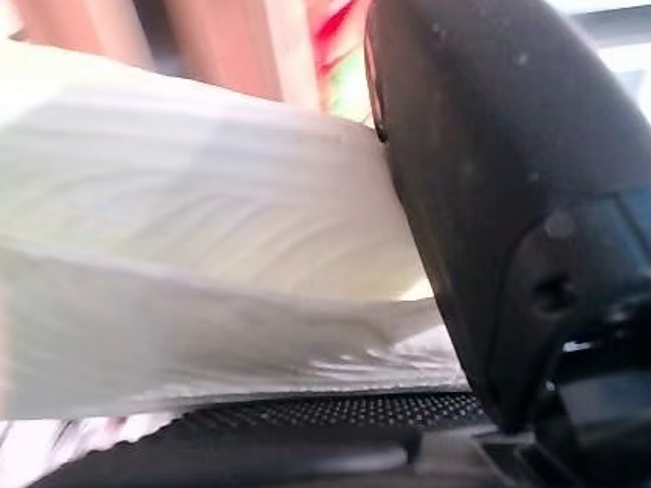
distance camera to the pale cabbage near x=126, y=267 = 4.3in
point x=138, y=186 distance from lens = 4.3in
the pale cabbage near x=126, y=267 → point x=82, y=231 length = 0.5in
